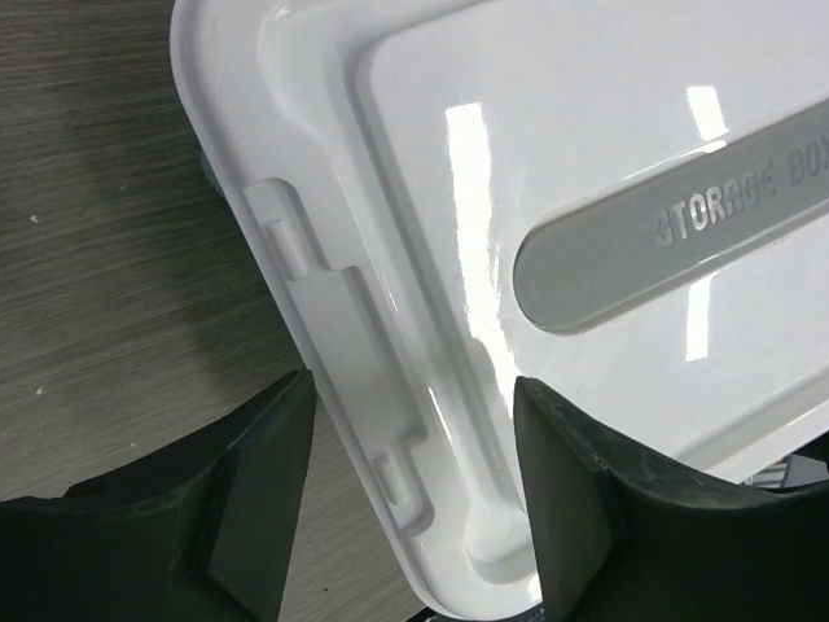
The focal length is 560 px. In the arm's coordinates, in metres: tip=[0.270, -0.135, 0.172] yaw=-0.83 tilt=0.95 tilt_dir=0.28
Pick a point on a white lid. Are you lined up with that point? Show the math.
White lid: at (415, 126)
Where the gripper would land if it went straight down: (388, 375)
Error right in the picture ≈ 0.004 m
Error up in the picture ≈ 0.068 m
Picture right, in the arm's axes = (cos(yaw), sin(yaw)) = (cos(-0.83), sin(-0.83)) = (0.675, -0.738)
Picture up, in the arm's axes = (-sin(yaw), cos(yaw)) = (0.738, 0.675)
Move = error right * picture right + error up * picture up = 0.004 * (0.675, -0.738) + 0.068 * (0.738, 0.675) = (0.053, 0.043) m
New position = tip + move = (0.270, -0.135) + (0.053, 0.043) = (0.323, -0.092) m
Distance to move = sqrt(0.053^2 + 0.043^2) = 0.068 m
Lined up (within 0.02 m)? 0.068 >= 0.02, so no
